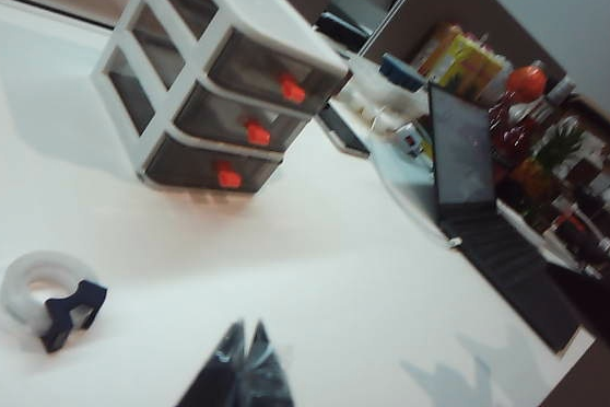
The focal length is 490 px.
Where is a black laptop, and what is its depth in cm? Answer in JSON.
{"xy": [495, 247], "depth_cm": 80.9}
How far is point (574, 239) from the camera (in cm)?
129.1
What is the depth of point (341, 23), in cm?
134.6
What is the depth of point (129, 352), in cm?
28.5
